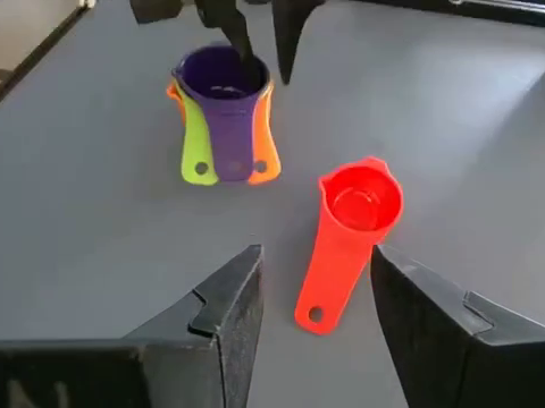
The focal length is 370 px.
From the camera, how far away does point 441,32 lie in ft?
1.67

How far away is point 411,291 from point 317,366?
0.19m

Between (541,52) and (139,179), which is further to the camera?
(541,52)

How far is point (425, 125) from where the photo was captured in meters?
0.39

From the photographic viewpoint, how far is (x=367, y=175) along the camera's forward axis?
0.986 ft

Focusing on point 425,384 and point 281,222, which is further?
point 281,222

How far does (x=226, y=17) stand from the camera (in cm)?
27.1

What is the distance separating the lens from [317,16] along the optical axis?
519 mm

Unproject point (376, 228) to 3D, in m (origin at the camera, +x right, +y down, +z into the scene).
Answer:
(0.081, 0.019, 0.284)

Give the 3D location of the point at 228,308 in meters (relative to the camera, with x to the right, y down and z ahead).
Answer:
(-0.008, 0.019, 0.068)

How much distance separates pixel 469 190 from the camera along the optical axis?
0.34 m

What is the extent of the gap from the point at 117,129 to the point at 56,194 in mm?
89

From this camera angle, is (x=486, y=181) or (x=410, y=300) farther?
(x=486, y=181)

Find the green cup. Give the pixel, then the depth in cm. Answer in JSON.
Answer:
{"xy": [198, 145], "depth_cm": 30.8}

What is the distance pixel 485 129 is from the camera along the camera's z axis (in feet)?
1.28

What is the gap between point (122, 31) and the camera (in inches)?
19.48

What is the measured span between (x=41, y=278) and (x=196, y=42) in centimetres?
33.1

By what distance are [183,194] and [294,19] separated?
0.17 m

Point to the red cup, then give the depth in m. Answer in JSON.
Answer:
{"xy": [348, 231], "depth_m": 0.273}
